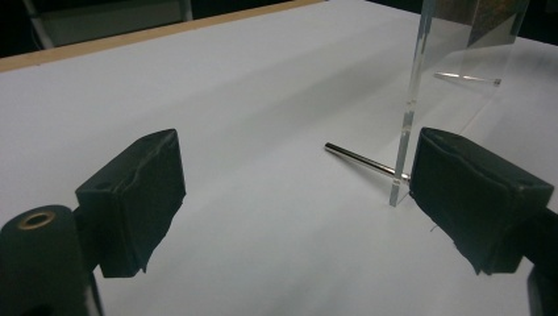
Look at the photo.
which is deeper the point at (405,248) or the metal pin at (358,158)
The metal pin at (358,158)
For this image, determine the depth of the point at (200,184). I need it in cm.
19.0 cm
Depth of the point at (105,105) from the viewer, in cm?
25.6 cm
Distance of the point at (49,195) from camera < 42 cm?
Yes
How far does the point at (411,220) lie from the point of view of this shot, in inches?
7.0 in
